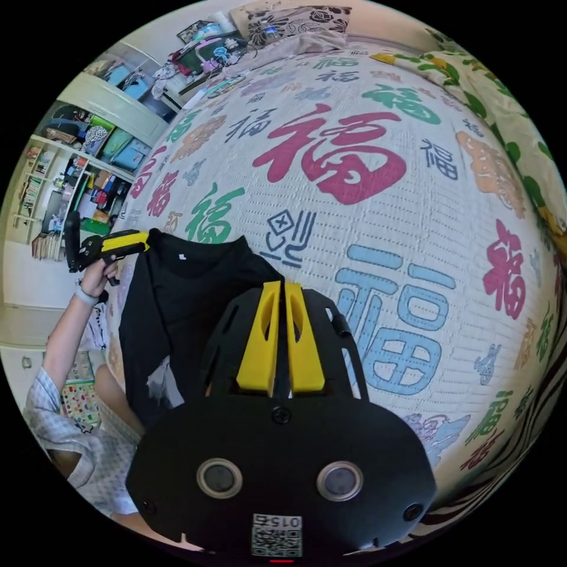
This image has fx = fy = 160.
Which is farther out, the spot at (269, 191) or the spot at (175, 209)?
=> The spot at (175, 209)
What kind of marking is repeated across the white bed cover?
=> It is covered with large Chinese characters in several colours, such as red, blue and green.
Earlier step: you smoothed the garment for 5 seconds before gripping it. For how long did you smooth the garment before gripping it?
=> You smoothed it for 5 seconds.
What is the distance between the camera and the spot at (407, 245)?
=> 0.133 m
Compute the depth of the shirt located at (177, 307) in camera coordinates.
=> 0.227 m
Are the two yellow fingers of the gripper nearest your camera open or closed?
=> Closed
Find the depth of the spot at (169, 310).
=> 0.234 m
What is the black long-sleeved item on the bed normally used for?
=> It is normally worn as clothing on the upper body.
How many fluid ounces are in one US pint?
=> 16 US fluid ounces
